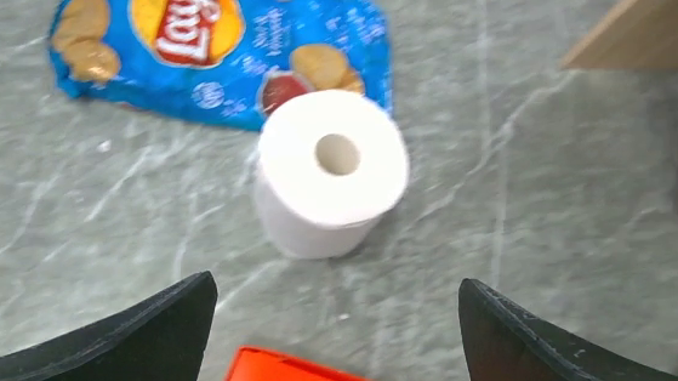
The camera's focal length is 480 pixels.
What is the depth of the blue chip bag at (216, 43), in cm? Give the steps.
Real span ≈ 30.4 cm
Opposite edges: (56, 11), (390, 78)
Span in pixels = √((390 - 56)² + (78 - 11)²) = 341 px
Depth = focal length × real span / span in pixels = 480 × 30.4 / 341 = 42.8 cm
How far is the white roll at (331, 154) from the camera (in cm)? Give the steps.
Real span ≈ 13.5 cm
Opposite edges: (331, 90), (331, 256)
Span in pixels = 256 - 90 = 166 px
Depth = focal length × real span / span in pixels = 480 × 13.5 / 166 = 39.0 cm
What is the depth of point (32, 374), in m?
0.072
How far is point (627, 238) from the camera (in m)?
0.526
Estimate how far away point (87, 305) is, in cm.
37.4
